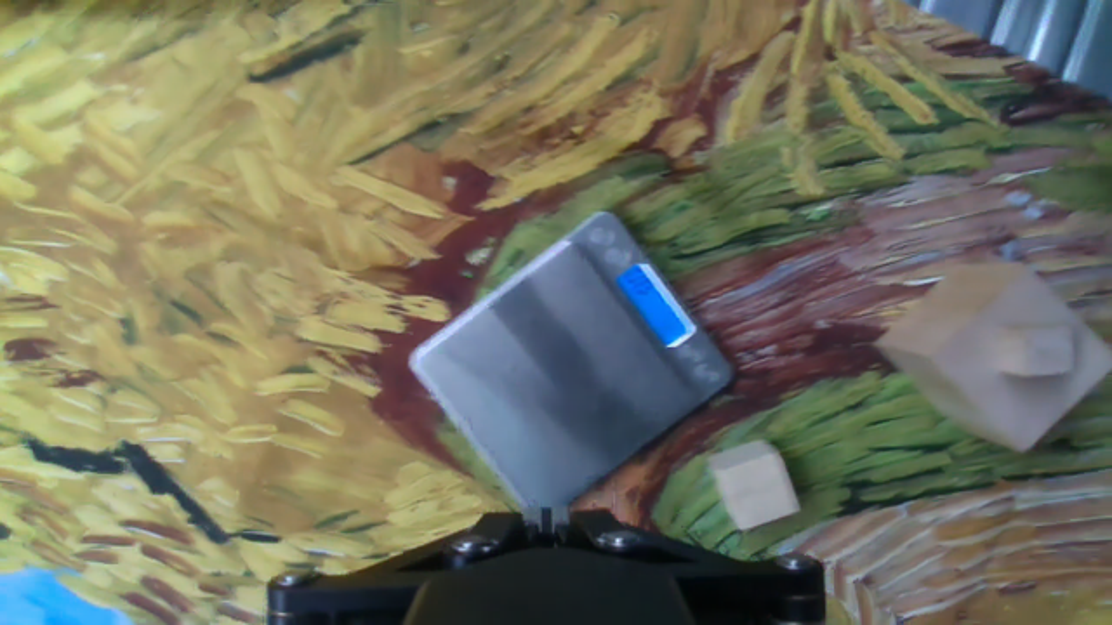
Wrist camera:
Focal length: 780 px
[request] Quick check: the small light-tan cube near <747, 467> wider than 5 cm? Answer in JSON.
[reply] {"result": false}
[request] width of the scale? Report lengths in cm. Answer in JSON.
[reply] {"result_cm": 12}
[request] Measure how far the small light-tan cube near <747, 467> and the scale near <569, 367> are from each other. Report lengths in cm. Answer in JSON.
[reply] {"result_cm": 10}
[request] Can you tell how far the scale is from the camera? Report lengths in cm. Answer in JSON.
[reply] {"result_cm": 38}
[request] please estimate depth for the small light-tan cube near <747, 467>
Report lengths in cm. Answer in JSON.
[reply] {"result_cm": 37}
